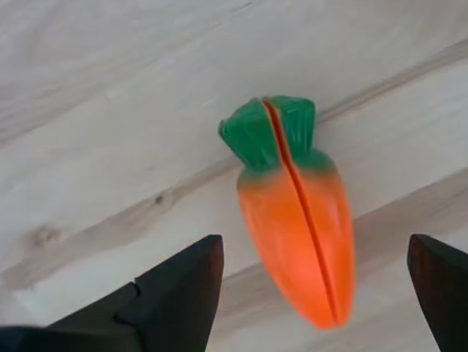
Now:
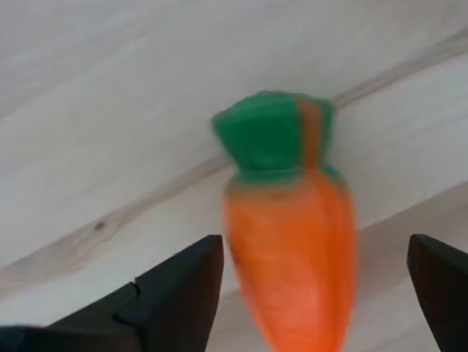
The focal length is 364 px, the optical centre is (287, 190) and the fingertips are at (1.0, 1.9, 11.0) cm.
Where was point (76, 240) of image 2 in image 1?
[137, 212]
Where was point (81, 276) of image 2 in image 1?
[141, 243]
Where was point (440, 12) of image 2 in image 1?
[451, 20]
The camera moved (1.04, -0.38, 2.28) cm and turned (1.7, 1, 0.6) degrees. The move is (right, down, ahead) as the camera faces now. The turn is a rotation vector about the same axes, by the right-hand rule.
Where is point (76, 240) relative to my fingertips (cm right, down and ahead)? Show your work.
Match in image 1: (137, 212)
Lens distortion: small
Corrected for the turn = (137, 212) rotated by (-1.7, -1, -0.6) degrees = (129, 225)
Parallax in x = 129 - 76 = 53 px
Pixels from centre = 129 - 287 = -158 px
Depth = (focal length * move right - pixels from centre * move ahead) / parallax = (364 * 1.04 - (-158) * 2.28) / 53 = (378.56 - (-360.24)) / 53 = 738.8 / 53 = 13.9 cm
Right of the camera = (x - centre x) * depth / focal length = (76 - 287) * 13.9 / 364 = -8.1 cm
Down from the camera = (y - centre y) * depth / focal length = (240 - 190) * 13.9 / 364 = 1.9 cm
Offset = (right, down, depth) - fingertips = (-8.1, 1.9, 13.9) - (1.0, 1.9, 11.0) = (-9.1, 0.0, 2.9) cm
If I closed now, would that point be between the fingertips? no
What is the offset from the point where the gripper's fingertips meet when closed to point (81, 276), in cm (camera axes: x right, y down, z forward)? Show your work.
Match in image 1: (141, 243)
Lens distortion: small
Corrected for the turn = (141, 243) rotated by (-1.7, -1, -0.6) degrees = (133, 256)
Parallax in x = 133 - 81 = 52 px
Pixels from centre = 133 - 287 = -154 px
Depth = (focal length * move right - pixels from centre * move ahead) / parallax = (364 * 1.04 - (-154) * 2.28) / 52 = (378.56 - (-351.12)) / 52 = 729.68 / 52 = 14.0 cm
Right of the camera = (x - centre x) * depth / focal length = (81 - 287) * 14.0 / 364 = -7.9 cm
Down from the camera = (y - centre y) * depth / focal length = (276 - 190) * 14.0 / 364 = 3.3 cm
Offset = (right, down, depth) - fingertips = (-7.9, 3.3, 14.0) - (1.0, 1.9, 11.0) = (-8.9, 1.4, 3.0) cm
If I closed now, would that point be between the fingertips? no
